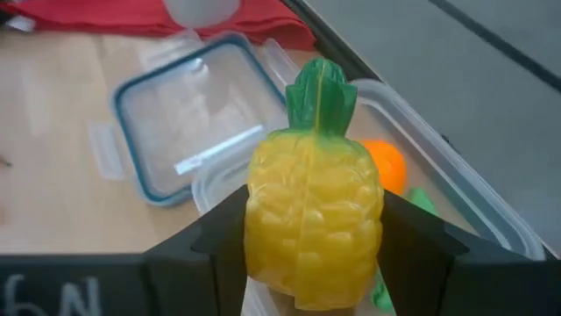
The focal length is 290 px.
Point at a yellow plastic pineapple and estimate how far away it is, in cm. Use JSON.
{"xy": [312, 240], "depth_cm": 7.8}
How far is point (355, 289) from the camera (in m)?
0.08
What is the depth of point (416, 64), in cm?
129.8
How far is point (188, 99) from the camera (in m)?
0.32
